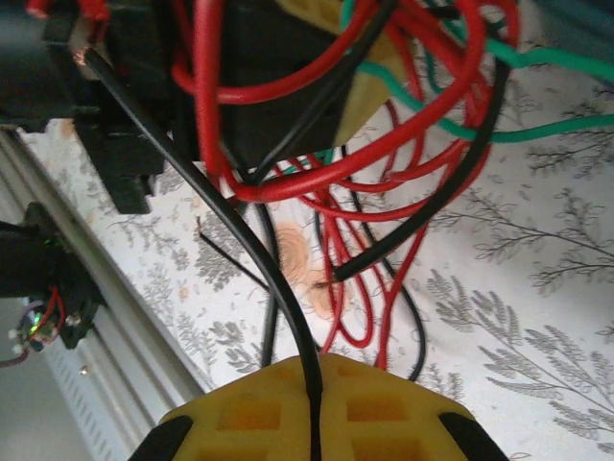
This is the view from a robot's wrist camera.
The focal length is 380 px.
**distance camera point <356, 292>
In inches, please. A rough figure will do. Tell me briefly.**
Around 8 inches.

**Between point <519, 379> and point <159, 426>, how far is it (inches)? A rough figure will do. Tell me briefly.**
Close to 6 inches.

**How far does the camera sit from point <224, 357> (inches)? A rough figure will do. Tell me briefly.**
10 inches, roughly.

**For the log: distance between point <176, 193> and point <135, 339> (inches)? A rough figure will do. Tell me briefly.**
They're about 5 inches apart.

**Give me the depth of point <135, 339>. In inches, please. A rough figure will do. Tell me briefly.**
Roughly 13 inches.

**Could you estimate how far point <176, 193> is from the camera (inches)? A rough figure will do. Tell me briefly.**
Point <176, 193> sits about 12 inches away.

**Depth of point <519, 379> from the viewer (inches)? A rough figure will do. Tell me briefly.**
The camera is 6 inches from point <519, 379>.

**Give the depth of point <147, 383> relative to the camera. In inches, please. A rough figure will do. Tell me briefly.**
Estimated at 12 inches.

